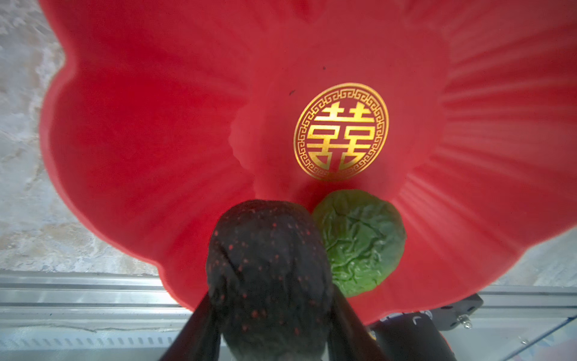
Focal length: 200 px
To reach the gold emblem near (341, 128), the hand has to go right.
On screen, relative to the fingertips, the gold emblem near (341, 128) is higher.
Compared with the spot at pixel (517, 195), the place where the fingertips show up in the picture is lower.
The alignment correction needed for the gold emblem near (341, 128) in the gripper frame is 4.0 centimeters right and 5.9 centimeters up.
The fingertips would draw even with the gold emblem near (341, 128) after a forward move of 6.4 centimeters.
